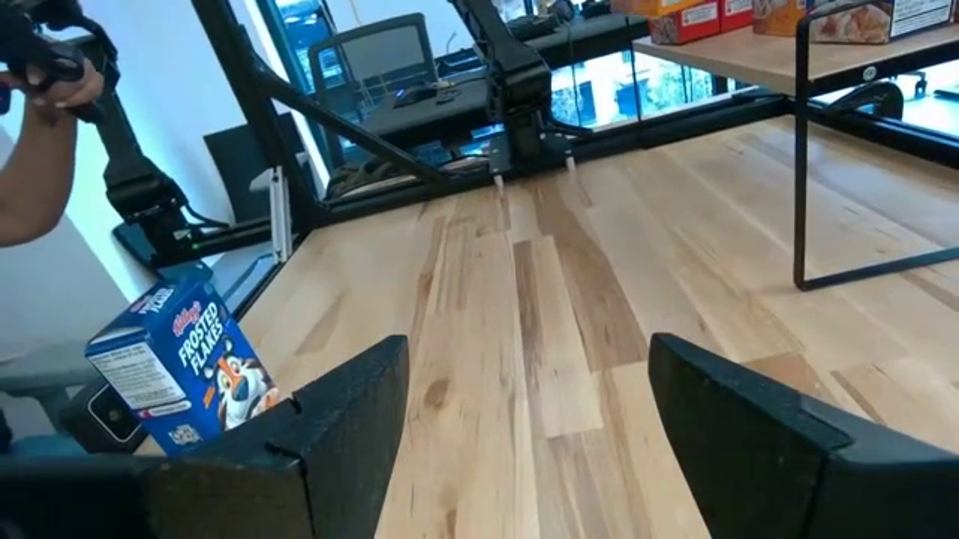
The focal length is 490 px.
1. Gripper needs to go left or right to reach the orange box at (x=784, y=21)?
Right.
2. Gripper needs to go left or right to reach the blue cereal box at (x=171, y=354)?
Left.
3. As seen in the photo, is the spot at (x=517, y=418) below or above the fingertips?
Below.
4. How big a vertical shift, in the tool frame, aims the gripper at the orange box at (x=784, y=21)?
Up: 0.108 meters.
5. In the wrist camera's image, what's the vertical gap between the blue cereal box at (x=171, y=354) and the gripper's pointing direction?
Down: 0.090 meters.
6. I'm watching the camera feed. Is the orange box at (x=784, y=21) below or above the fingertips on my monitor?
Above.
